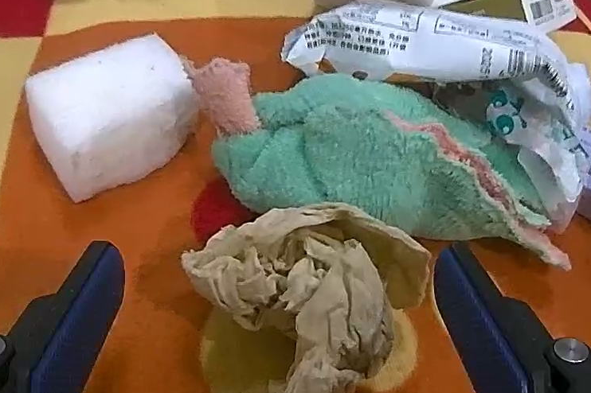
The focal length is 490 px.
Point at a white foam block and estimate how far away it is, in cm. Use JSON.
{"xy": [111, 127], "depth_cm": 15.1}
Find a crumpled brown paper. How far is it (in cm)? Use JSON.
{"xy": [310, 302], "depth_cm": 10.5}
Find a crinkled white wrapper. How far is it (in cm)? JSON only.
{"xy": [429, 48], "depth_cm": 15.9}
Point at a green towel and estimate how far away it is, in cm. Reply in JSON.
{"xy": [365, 159], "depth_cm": 13.8}
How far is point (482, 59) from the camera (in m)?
0.152
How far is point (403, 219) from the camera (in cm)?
14.4
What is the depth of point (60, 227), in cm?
15.3
